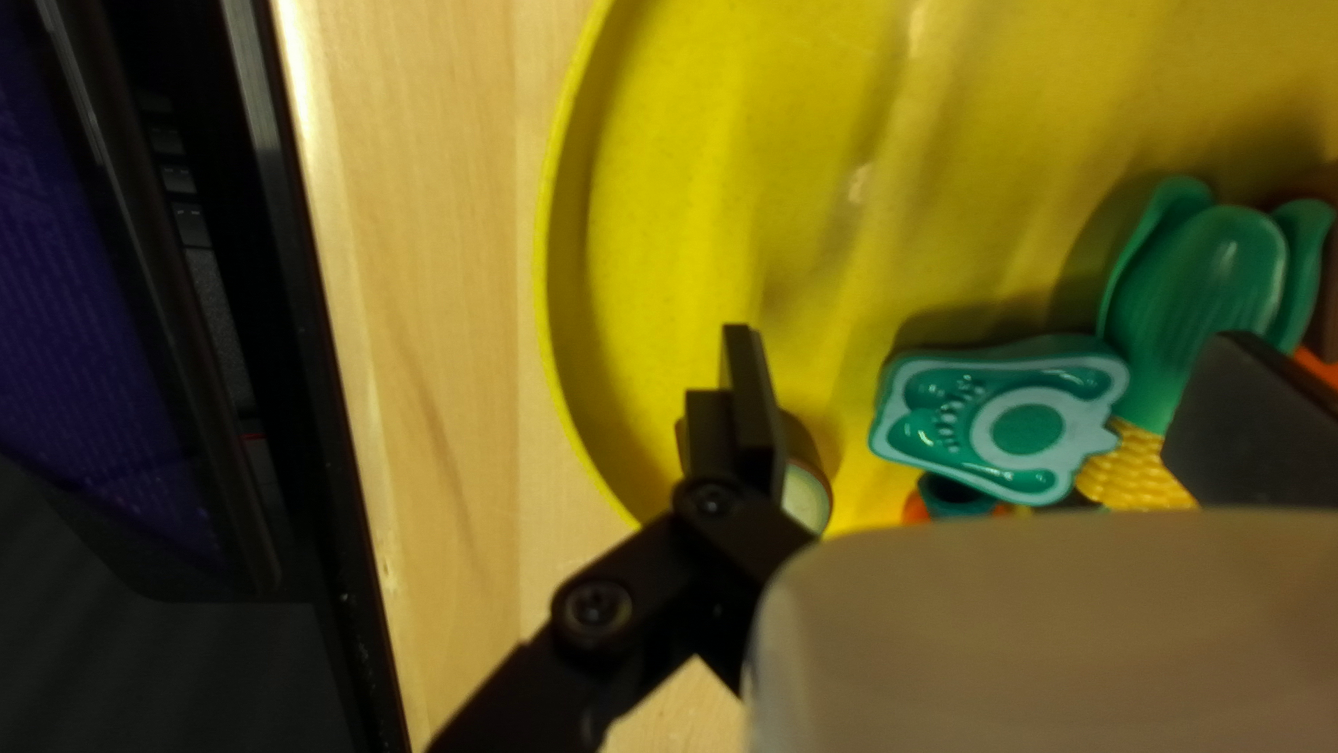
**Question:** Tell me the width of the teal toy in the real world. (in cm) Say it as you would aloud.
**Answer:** six centimetres

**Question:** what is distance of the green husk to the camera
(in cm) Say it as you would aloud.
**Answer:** sixteen centimetres

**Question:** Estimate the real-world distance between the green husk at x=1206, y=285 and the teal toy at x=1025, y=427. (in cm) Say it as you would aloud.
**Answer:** five centimetres

